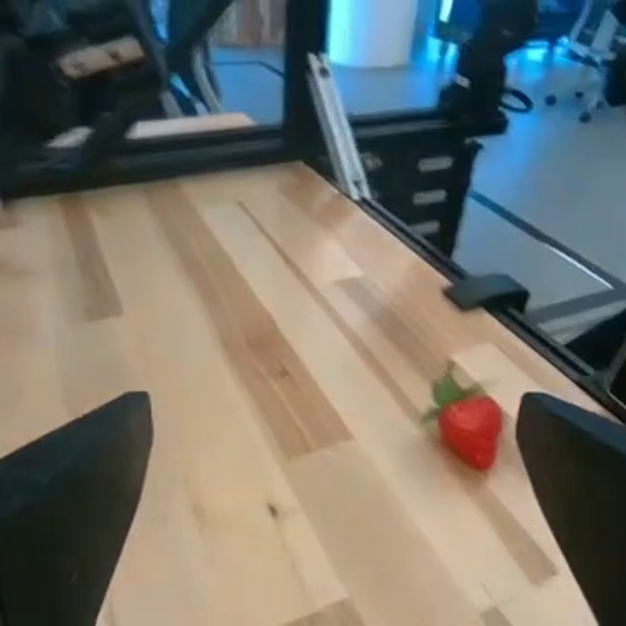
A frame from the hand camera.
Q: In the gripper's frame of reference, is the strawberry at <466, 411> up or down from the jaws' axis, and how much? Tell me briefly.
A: The gripper should go 8.1 centimetres down.
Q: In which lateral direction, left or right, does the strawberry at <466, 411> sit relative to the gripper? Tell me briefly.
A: Right.
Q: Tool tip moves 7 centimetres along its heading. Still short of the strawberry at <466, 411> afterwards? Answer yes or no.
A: Yes
